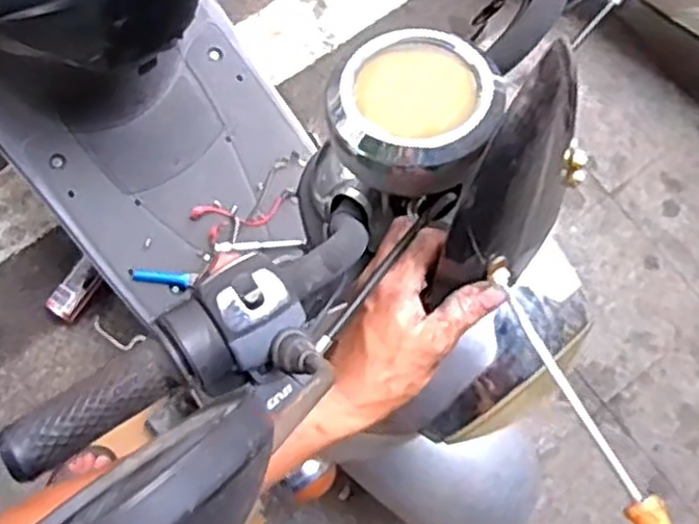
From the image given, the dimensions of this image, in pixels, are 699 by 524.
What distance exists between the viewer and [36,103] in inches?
42.77

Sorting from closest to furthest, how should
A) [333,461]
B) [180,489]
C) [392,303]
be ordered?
[180,489], [392,303], [333,461]

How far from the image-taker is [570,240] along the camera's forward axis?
65.21 inches

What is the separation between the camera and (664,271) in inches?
66.16

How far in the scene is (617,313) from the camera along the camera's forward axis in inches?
64.34

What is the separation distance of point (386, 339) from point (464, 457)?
52.1 centimetres

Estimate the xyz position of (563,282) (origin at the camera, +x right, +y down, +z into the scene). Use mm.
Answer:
(163, 14, 664)

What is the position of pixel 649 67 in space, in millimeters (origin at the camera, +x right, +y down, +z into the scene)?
(627, -425, 1818)

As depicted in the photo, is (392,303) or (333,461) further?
(333,461)

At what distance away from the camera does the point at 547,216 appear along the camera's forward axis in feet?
1.991

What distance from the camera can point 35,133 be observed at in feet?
3.622

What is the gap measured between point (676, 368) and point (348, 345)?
128.1 centimetres

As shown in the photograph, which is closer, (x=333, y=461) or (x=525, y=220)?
(x=525, y=220)

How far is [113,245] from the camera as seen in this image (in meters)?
1.144

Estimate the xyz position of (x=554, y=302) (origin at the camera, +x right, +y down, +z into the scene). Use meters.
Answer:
(0.152, 0.029, 0.647)

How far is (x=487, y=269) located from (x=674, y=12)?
1.235m

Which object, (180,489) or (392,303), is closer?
(180,489)

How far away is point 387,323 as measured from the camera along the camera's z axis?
52.2 centimetres

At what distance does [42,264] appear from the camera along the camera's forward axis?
53.39 inches

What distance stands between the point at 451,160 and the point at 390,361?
5.30 inches

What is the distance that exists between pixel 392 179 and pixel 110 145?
729 millimetres

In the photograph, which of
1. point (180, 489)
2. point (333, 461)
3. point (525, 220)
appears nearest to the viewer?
point (180, 489)

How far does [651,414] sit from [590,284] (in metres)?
0.262
